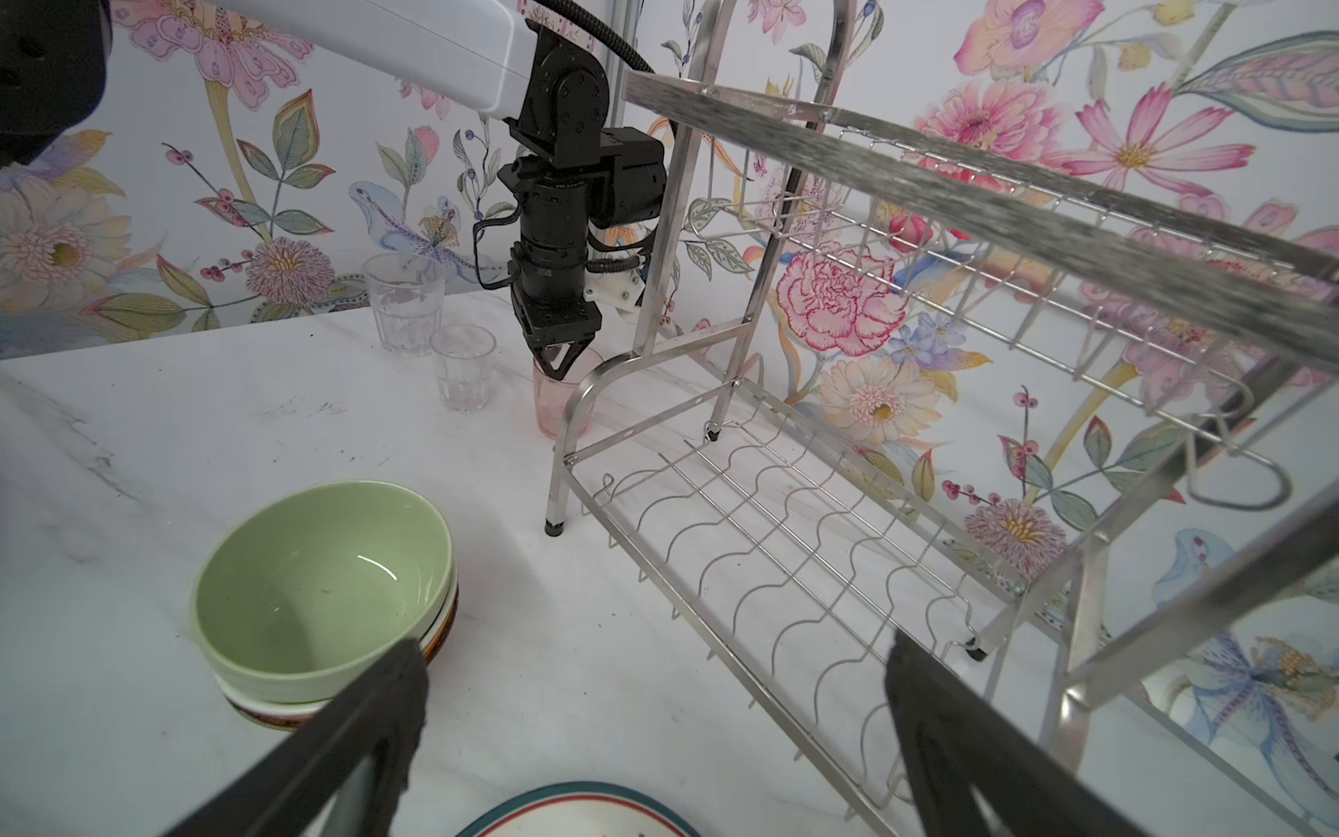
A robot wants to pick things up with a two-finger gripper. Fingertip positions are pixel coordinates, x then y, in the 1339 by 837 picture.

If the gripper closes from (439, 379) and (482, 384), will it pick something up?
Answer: No

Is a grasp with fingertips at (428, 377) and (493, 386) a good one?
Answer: Yes

